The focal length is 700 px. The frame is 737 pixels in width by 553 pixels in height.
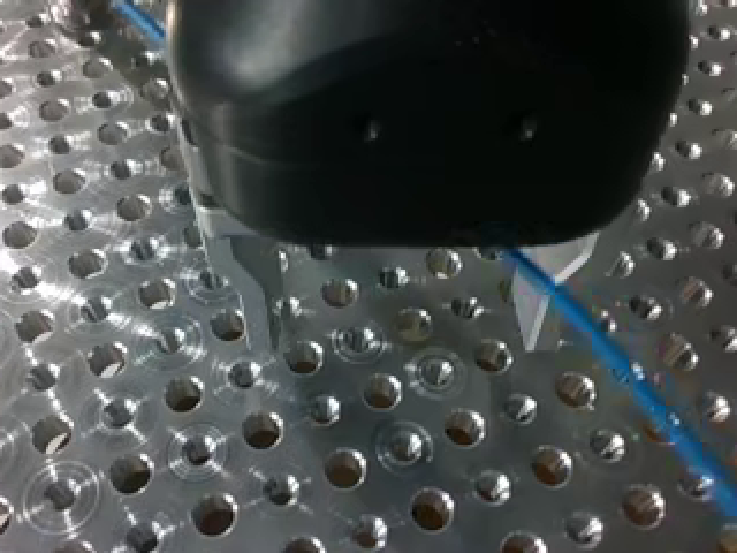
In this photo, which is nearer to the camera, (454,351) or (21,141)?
(454,351)

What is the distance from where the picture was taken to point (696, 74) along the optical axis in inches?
9.00

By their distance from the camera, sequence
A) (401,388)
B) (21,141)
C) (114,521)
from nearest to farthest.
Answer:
(114,521) → (401,388) → (21,141)

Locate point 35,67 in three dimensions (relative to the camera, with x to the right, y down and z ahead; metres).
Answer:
(-0.101, -0.063, 0.212)

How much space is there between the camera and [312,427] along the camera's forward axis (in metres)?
0.15

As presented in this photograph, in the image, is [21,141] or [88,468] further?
[21,141]

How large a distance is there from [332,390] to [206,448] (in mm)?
31

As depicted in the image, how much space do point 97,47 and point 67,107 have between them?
0.03 meters

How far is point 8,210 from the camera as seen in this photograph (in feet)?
0.60

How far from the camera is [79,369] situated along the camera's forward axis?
0.521 ft

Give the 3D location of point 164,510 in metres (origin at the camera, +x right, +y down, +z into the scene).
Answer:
(-0.042, 0.048, 0.143)

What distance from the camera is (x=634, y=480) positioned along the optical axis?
153mm

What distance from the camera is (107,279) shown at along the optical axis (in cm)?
17.3

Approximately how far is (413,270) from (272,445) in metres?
0.06

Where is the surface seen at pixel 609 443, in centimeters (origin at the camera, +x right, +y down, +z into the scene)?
(5.4, 3.8, 15.8)

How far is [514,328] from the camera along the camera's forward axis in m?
0.17

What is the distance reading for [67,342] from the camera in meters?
0.16

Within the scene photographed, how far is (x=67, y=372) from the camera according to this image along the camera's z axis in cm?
15.8

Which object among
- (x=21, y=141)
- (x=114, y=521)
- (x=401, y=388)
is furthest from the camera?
(x=21, y=141)

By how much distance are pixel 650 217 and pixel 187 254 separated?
0.12m

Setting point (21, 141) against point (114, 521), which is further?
point (21, 141)

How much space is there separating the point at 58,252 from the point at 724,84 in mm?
205
